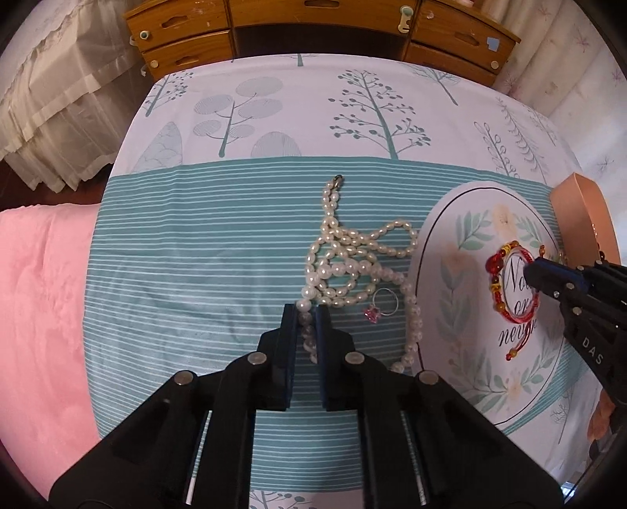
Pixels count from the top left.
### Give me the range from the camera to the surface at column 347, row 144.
Roughly 16.5cm

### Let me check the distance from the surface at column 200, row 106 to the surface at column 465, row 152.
Roughly 24.5cm

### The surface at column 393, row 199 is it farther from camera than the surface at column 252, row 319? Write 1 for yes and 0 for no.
1

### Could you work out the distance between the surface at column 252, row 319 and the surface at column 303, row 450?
Roughly 8.7cm

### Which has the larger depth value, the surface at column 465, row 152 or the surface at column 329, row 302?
The surface at column 465, row 152

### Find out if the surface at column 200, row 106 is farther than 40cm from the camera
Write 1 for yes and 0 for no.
0

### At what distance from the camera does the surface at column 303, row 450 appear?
Roughly 10.3cm

